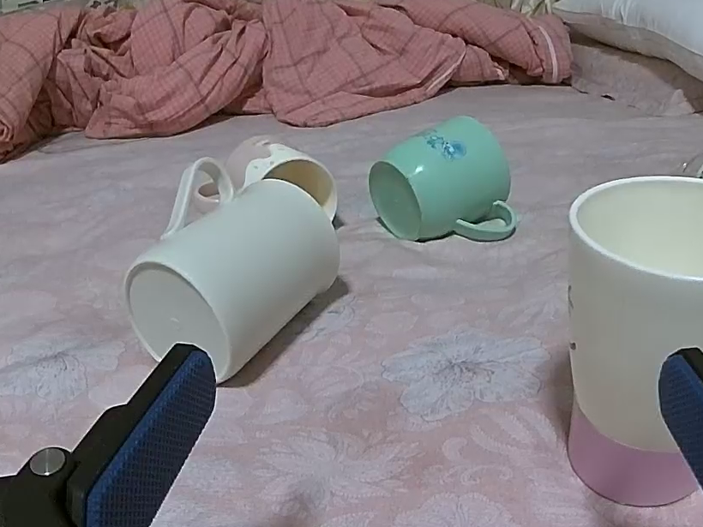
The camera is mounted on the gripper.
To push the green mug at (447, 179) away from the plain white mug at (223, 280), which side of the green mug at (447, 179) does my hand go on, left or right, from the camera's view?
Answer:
left
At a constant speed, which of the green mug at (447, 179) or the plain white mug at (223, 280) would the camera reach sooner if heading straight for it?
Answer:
the plain white mug
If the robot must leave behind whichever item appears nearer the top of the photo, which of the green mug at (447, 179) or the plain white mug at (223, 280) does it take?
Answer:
the plain white mug
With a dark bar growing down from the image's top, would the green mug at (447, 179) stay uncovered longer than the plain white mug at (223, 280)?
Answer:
no
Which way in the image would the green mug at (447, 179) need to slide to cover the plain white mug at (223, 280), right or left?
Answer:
left
